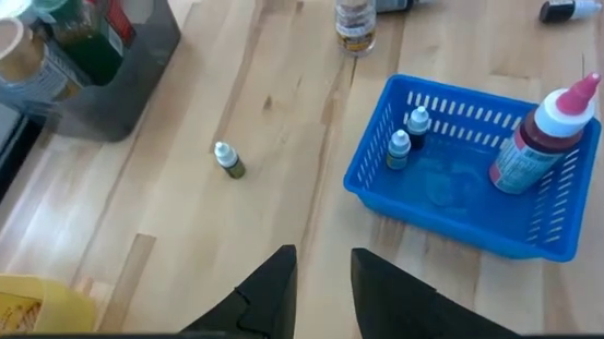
the red-capped squeeze bottle located at 546,136 width (real)	3.4 cm.
nearest pick (the tiny bottle located at 228,159, the red-capped squeeze bottle located at 546,136)	The red-capped squeeze bottle.
